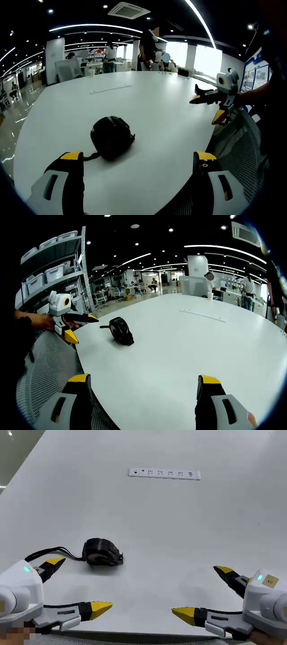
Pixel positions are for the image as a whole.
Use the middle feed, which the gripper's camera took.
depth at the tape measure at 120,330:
0.303 m
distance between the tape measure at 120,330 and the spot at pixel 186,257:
5.848 m
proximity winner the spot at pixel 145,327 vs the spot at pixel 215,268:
the spot at pixel 145,327
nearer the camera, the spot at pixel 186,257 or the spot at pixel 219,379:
the spot at pixel 219,379
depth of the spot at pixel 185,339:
0.302 m
